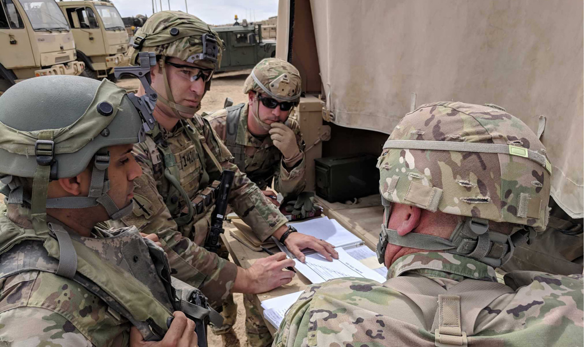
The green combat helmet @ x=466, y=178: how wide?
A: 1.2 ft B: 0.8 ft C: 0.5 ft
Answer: B
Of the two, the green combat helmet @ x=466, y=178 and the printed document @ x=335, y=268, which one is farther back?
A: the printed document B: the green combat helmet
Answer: A
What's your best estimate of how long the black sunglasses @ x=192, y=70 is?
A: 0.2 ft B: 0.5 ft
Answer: B
